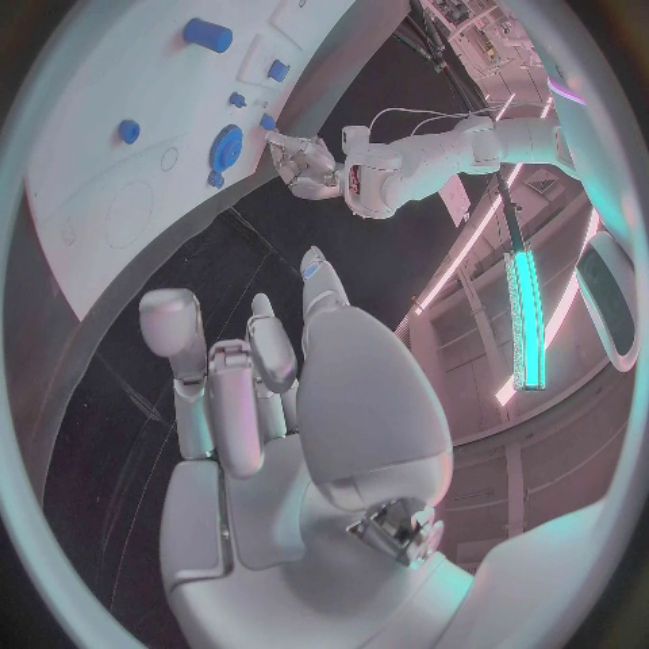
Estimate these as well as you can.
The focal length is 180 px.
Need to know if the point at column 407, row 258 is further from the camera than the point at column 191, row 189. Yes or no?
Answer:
Yes.
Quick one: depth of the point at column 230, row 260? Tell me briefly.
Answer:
Roughly 33.4 inches.
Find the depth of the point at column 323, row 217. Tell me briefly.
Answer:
Maybe 38.9 inches.
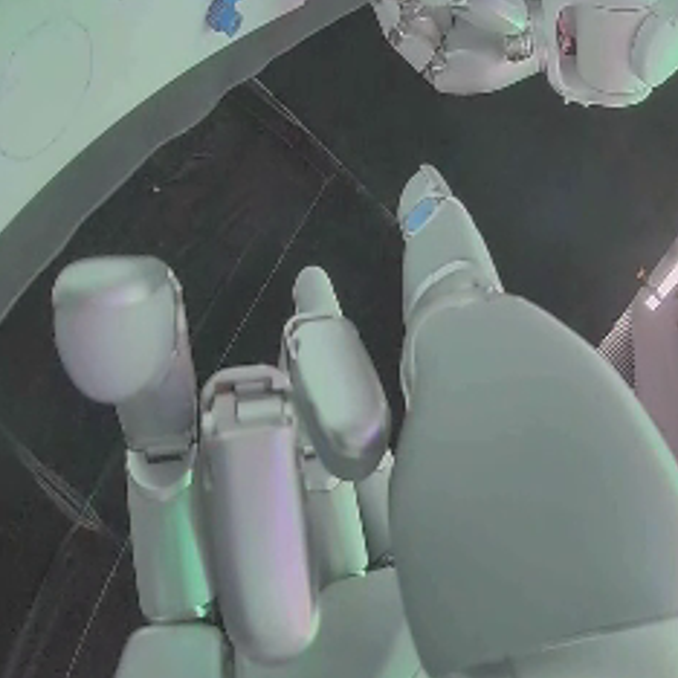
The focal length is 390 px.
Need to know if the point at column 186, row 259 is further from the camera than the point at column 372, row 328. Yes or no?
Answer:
No.
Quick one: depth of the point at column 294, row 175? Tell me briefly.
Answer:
Roughly 39.0 inches.
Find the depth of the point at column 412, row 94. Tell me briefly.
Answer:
Maybe 37.6 inches.
